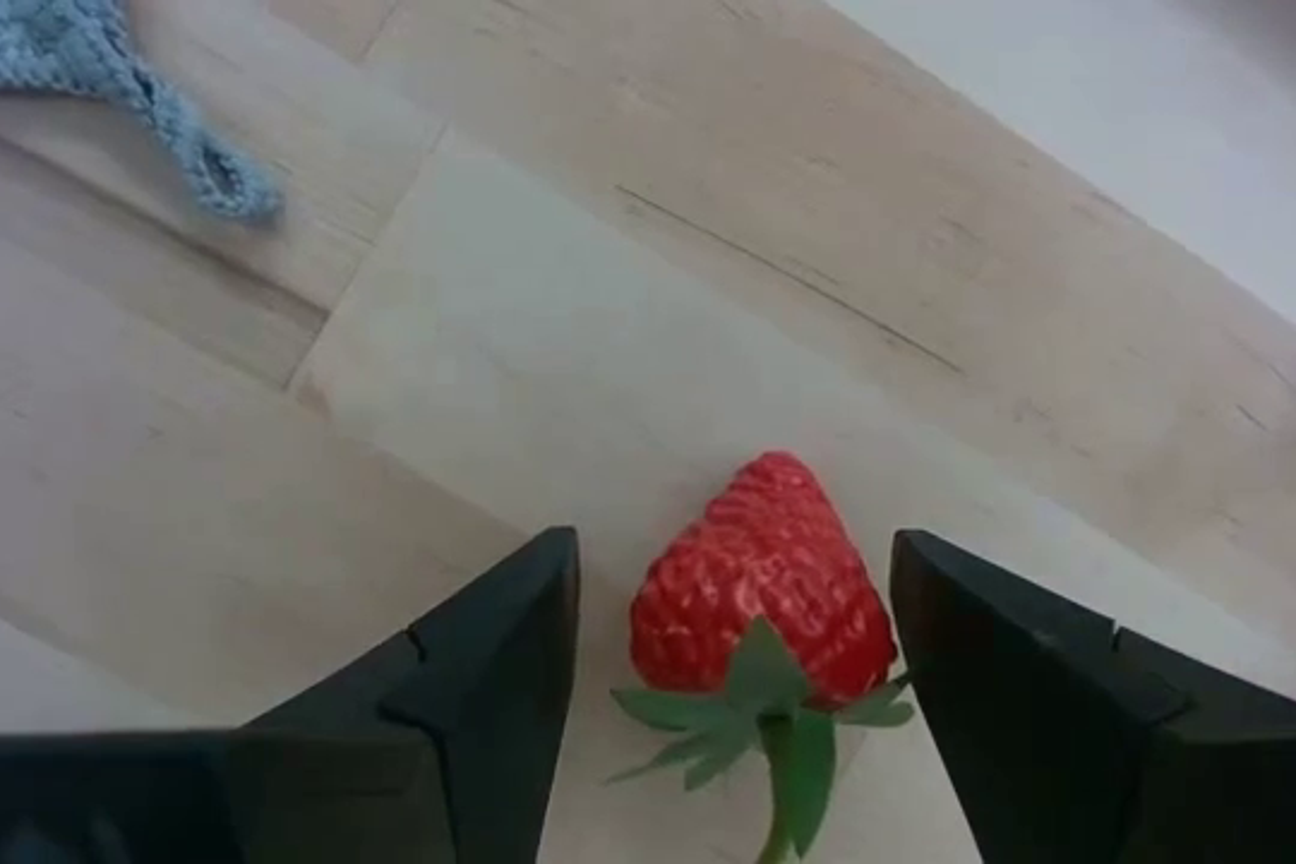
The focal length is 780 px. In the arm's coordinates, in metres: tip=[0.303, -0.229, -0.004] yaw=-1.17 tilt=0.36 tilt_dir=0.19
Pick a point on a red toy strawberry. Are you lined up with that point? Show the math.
Red toy strawberry: pixel (764, 589)
Where the gripper would land: (755, 561)
Error right in the picture ≈ -0.001 m
Error up in the picture ≈ -0.001 m
Picture right, in the arm's axes = (cos(yaw), sin(yaw)) = (cos(-1.17), sin(-1.17)) = (0.390, -0.921)
Picture up, in the arm's axes = (-sin(yaw), cos(yaw)) = (0.921, 0.390)
Move = error right × picture right + error up × picture up = -0.001 × (0.390, -0.921) + (-0.001) × (0.921, 0.390) = (-0.001, 0.001) m
Target = tip + move = (0.303, -0.229) + (-0.001, 0.001) = (0.302, -0.228) m
Length of the move = √((-0.001)² + 0.001²) = 0.001 m
Lined up (within 0.02 m)? 0.001 < 0.02, so yes
